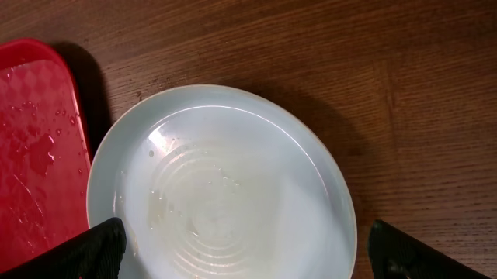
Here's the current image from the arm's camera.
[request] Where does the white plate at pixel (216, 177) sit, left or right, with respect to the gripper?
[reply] left
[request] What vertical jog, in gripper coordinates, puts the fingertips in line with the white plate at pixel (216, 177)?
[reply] down: 3 cm
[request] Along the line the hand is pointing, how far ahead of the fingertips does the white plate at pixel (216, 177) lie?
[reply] 8 cm
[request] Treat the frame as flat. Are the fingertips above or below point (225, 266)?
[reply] above
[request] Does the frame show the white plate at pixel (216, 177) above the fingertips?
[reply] yes
